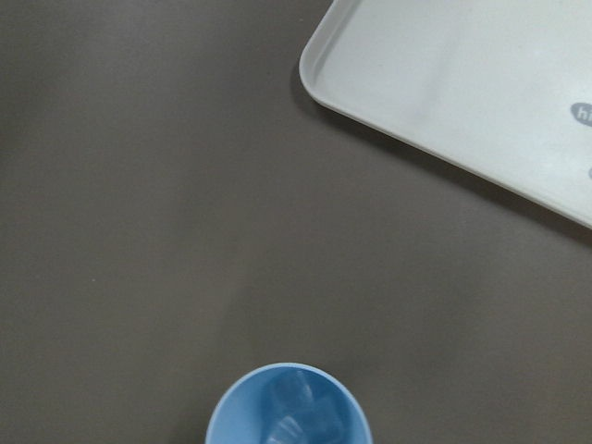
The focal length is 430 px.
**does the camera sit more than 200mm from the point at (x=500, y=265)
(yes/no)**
Yes.

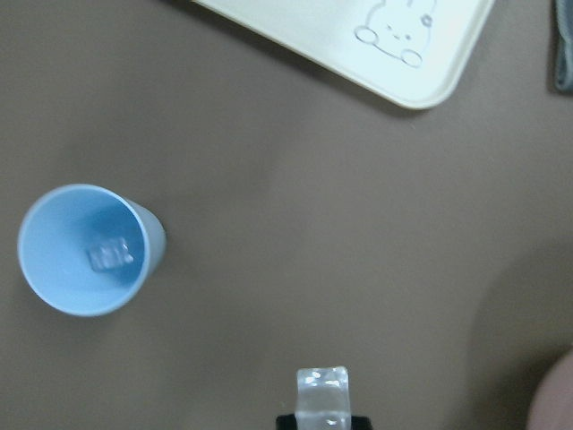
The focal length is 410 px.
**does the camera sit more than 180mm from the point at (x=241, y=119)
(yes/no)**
Yes.

